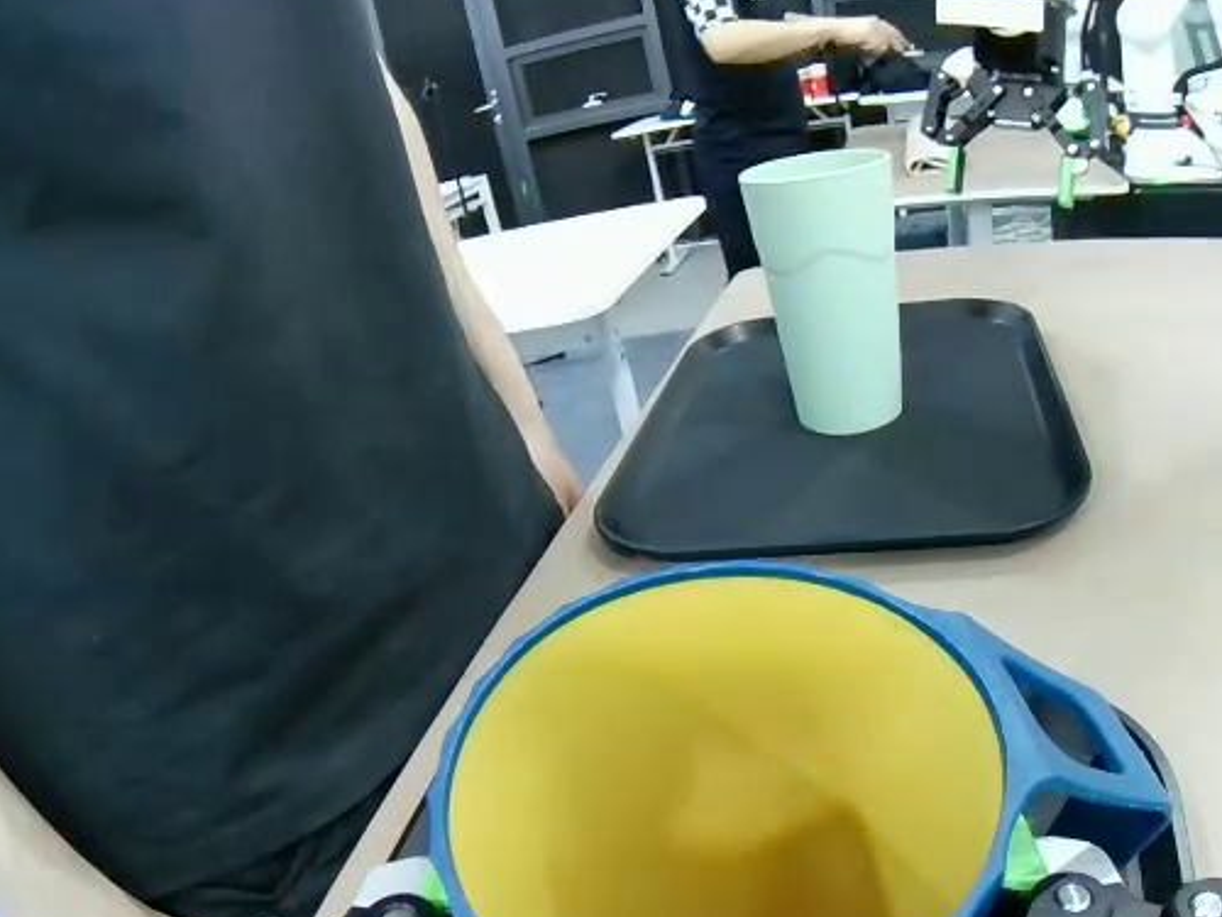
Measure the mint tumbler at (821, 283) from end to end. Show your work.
Physical span ≈ 17.0 cm
Edges: (814, 154), (831, 432)
Span in the image = √((831 - 814)² + (432 - 154)²) = 279 px
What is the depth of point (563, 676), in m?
0.14
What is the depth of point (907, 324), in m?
0.68
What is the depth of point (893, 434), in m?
0.52
